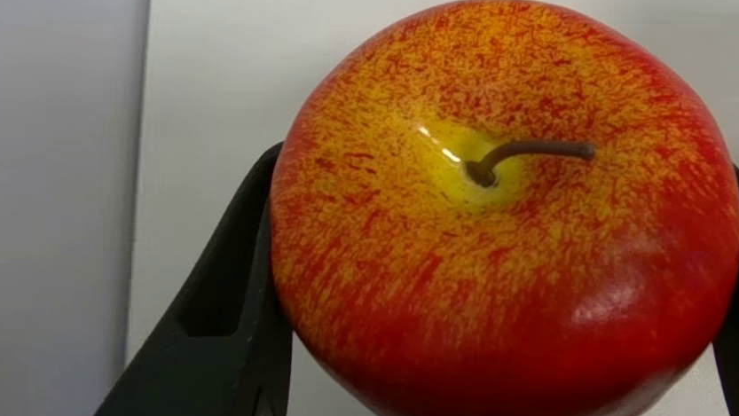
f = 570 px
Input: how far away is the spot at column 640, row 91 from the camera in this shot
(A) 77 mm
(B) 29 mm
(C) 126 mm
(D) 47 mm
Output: (A)
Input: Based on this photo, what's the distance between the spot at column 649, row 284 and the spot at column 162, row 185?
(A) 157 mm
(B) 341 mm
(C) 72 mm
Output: (A)
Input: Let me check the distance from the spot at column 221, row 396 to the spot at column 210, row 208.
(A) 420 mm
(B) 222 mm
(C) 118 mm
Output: (C)
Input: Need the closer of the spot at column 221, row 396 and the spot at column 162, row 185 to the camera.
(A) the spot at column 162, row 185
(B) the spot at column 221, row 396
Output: (B)
